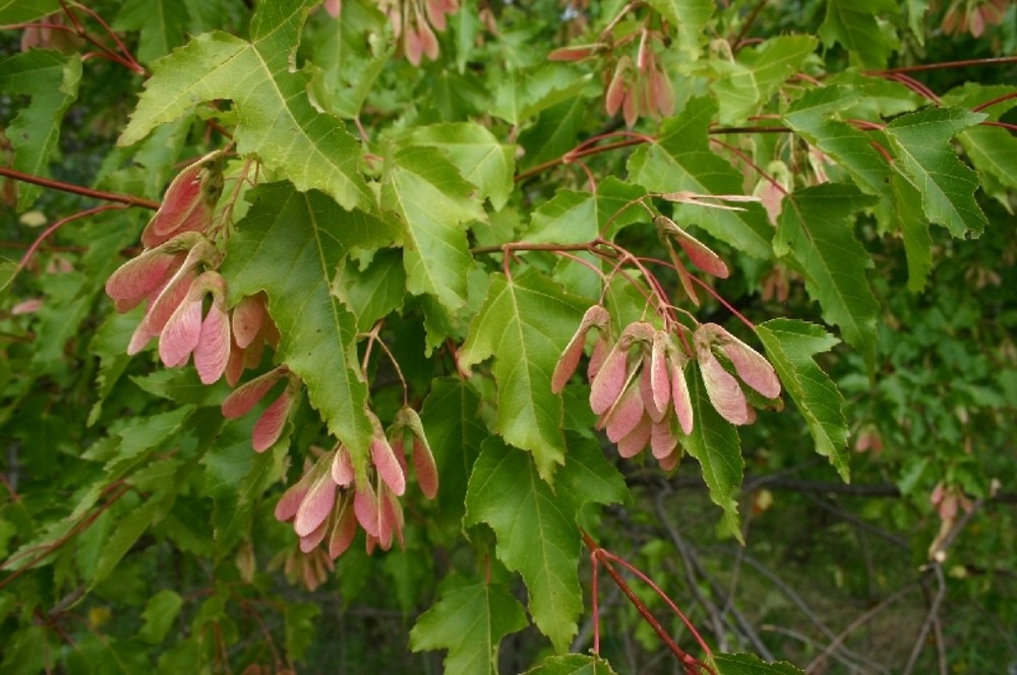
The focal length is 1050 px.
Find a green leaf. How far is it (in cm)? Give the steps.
Location: (305, 272)
Edges: (277, 183), (358, 464)
Span in pixels = √((358 - 277)² + (464 - 183)²) = 292 px
Actual span ≈ 7.3 cm
Distance from the camera = focal length × actual span / span in pixels = 1050 × 7.3 / 292 = 26.2 cm
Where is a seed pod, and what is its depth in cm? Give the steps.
Location: (577, 347)
Edges: (551, 390), (601, 306)
Span in pixels = √((601 - 551)² + (390 - 306)²) = 98 px
Actual span ≈ 2.6 cm
Distance from the camera = focal length × actual span / span in pixels = 1050 × 2.6 / 98 = 27.9 cm
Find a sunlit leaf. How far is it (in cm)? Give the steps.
Location: (525, 360)
Edges: (519, 277), (541, 476)
Span in pixels = √((541 - 519)² + (476 - 277)²) = 200 px
Actual span ≈ 5.7 cm
Distance from the camera = focal length × actual span / span in pixels = 1050 × 5.7 / 200 = 29.9 cm
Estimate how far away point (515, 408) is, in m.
0.290
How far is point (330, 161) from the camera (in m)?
0.249
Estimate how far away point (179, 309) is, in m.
0.256
